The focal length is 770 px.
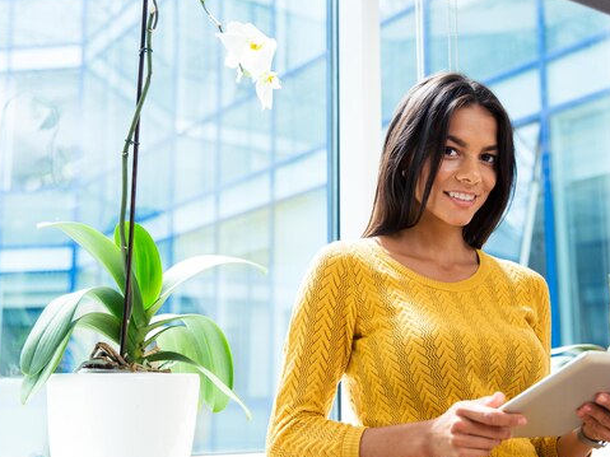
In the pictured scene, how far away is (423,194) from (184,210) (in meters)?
0.67

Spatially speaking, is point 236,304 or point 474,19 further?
point 474,19

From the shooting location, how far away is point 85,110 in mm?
1681

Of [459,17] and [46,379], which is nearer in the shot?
[46,379]

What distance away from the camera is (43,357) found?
3.82ft

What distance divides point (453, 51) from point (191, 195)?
962 millimetres

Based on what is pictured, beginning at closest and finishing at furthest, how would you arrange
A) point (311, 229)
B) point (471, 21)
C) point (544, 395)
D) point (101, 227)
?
point (544, 395)
point (101, 227)
point (311, 229)
point (471, 21)

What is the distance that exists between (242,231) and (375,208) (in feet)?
1.70

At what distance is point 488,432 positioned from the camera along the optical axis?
103 centimetres

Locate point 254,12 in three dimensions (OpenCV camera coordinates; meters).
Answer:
(-0.13, -0.55, 1.98)

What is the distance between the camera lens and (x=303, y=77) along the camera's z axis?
203 centimetres

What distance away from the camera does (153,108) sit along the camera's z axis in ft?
5.89

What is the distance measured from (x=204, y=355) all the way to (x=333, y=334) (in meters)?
0.26

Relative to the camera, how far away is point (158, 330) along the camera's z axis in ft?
4.80

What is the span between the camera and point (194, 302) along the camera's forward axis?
178 cm

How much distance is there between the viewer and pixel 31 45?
1.64 metres

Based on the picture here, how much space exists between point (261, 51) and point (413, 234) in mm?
433

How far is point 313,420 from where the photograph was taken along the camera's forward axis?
46.6 inches

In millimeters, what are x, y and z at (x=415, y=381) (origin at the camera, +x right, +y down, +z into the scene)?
(179, 246, 1232)

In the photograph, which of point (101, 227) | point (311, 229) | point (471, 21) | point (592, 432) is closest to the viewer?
point (592, 432)

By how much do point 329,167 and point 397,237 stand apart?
65 centimetres

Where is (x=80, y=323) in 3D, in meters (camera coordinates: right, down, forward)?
(-0.36, 0.15, 1.24)

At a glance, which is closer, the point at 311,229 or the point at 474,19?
the point at 311,229
